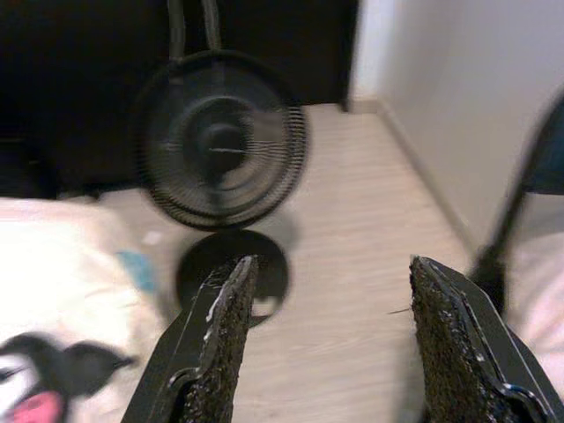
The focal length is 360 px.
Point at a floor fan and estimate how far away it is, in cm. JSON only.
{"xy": [218, 123], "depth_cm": 63.1}
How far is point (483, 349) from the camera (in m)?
0.072
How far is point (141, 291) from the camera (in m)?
0.506
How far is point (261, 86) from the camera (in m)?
0.641
